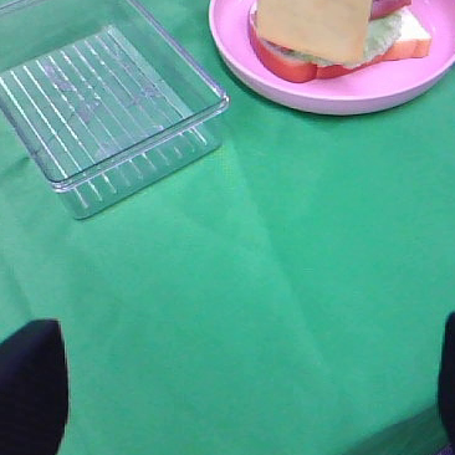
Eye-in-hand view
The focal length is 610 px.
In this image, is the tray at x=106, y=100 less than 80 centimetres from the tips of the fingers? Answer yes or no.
yes

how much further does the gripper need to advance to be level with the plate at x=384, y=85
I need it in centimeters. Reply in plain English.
I'd say 38.6 centimetres.

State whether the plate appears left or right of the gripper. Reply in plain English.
I'm going with right.

